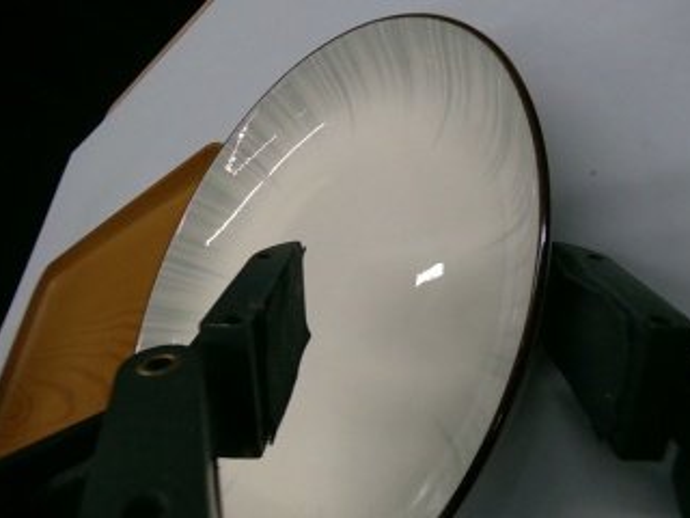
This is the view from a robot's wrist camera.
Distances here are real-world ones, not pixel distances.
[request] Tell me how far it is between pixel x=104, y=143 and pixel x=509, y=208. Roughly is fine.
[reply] Looks like 58 centimetres.
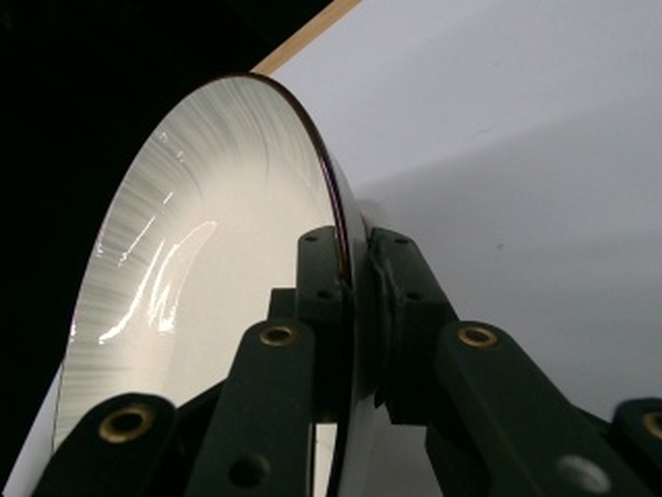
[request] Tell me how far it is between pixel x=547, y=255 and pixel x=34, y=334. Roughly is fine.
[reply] Looks like 137 centimetres.
